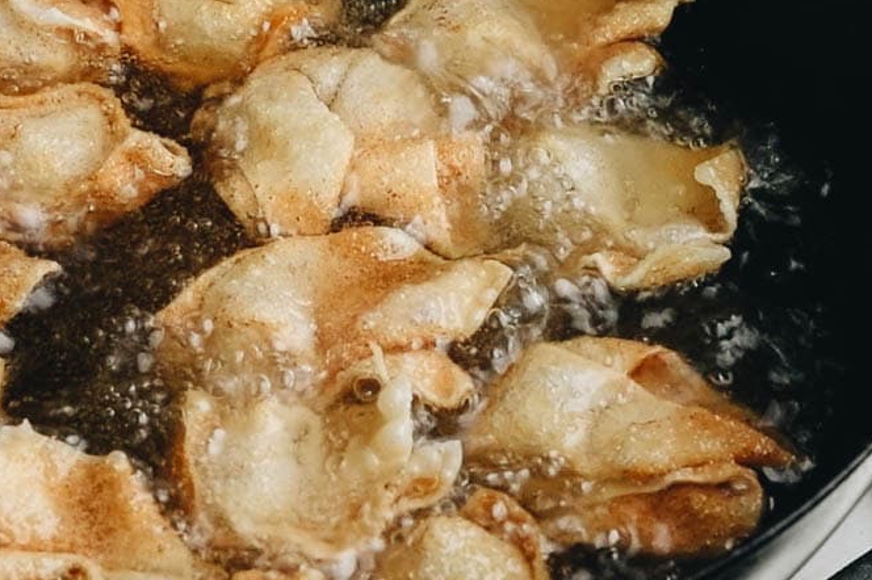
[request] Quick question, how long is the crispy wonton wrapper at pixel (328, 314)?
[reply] Probably 7.0 cm.
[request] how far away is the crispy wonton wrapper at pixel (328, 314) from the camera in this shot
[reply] Looks like 53.3 cm.
